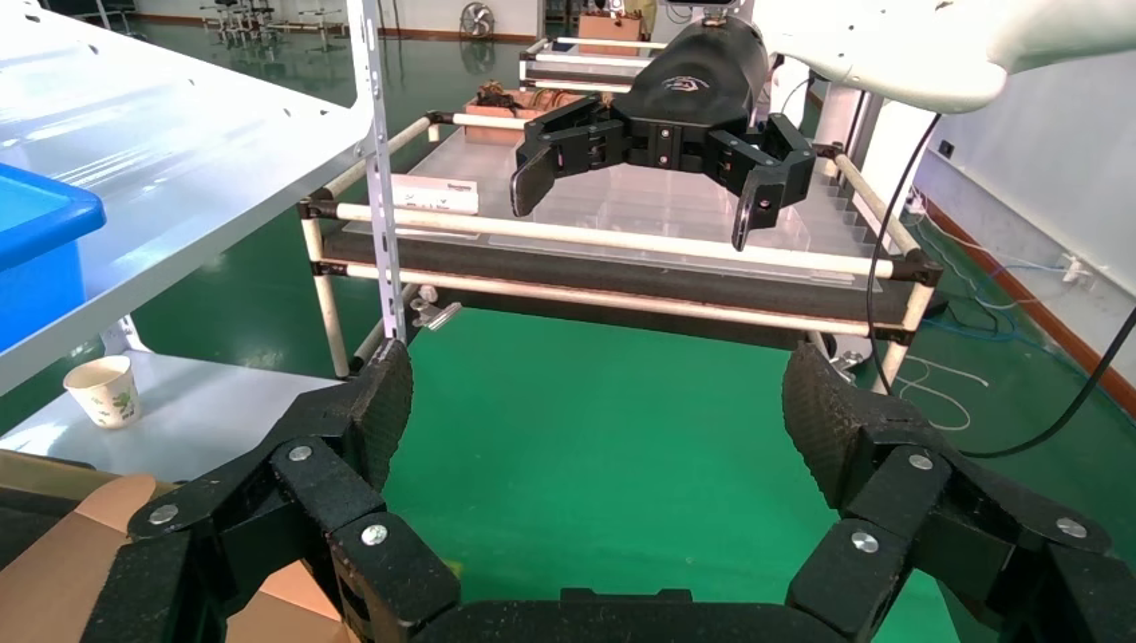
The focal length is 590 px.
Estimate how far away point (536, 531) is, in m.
0.54
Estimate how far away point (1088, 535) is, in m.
0.09
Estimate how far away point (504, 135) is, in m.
1.52
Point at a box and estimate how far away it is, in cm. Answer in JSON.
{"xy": [48, 213], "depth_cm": 28.2}
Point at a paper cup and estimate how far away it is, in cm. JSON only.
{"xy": [101, 381], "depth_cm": 74.8}
